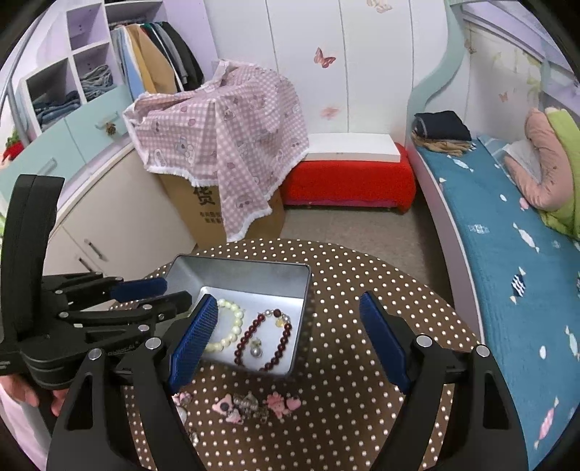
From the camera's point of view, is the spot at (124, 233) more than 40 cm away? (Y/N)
Y
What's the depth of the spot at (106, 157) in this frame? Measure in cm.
69.4 cm
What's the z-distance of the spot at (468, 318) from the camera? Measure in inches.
18.8 in
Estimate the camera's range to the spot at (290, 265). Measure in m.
0.191 m
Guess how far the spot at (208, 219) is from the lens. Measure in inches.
41.5 in
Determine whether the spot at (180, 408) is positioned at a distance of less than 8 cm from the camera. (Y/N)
N
